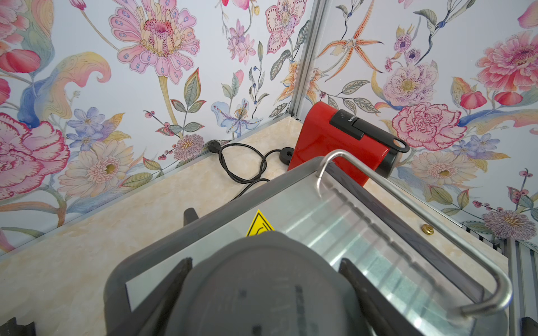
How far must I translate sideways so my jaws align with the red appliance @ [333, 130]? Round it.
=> I'd say 14 centimetres right.
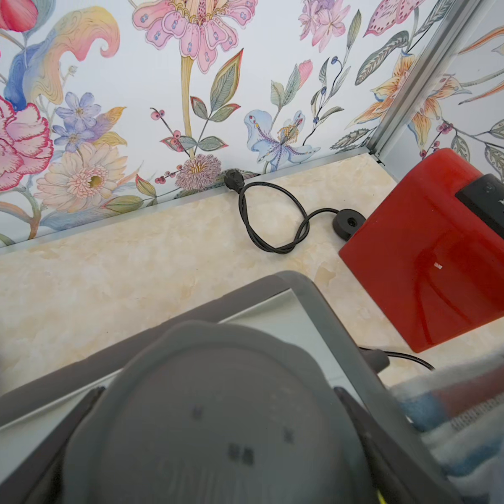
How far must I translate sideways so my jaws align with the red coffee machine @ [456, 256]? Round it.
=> I'd say 28 centimetres right.
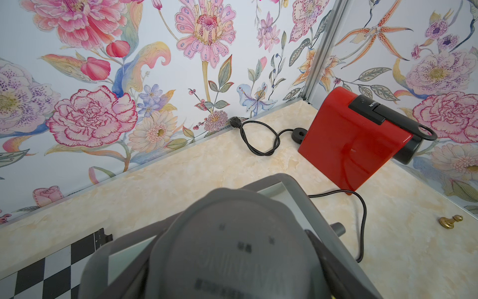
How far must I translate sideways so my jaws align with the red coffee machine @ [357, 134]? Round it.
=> I'd say 28 centimetres right.
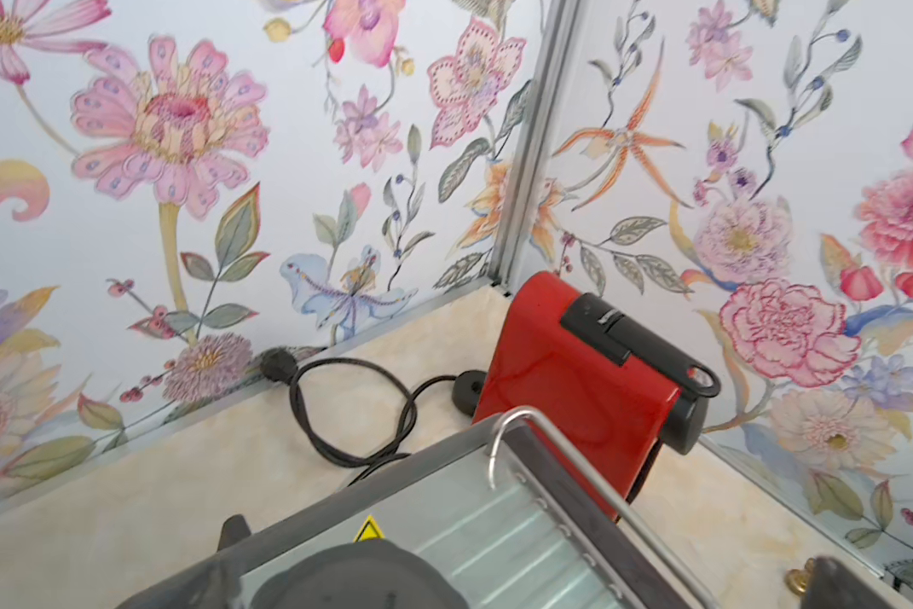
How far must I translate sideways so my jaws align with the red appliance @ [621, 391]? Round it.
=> I'd say 9 centimetres right.
